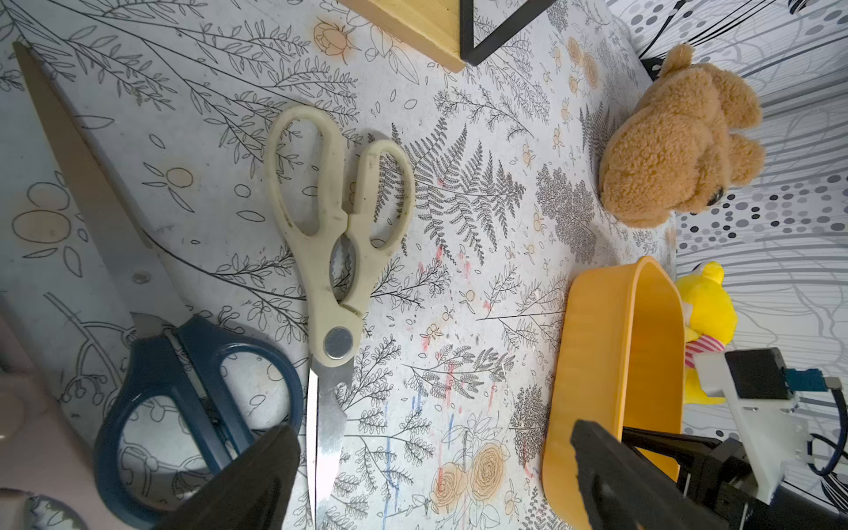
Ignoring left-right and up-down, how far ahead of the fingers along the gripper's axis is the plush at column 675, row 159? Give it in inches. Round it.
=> About 10 in.
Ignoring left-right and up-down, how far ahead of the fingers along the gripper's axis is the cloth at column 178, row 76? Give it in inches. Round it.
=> About 3 in.
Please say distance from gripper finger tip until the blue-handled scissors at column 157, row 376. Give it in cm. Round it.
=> About 10 cm.
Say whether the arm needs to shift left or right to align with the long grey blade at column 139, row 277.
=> Left.
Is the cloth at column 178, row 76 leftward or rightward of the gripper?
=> Left.
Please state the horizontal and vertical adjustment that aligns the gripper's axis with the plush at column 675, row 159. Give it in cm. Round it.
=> Right by 25 cm and up by 4 cm.
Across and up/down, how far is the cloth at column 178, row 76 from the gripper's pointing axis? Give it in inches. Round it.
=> Left by 4 in and up by 4 in.
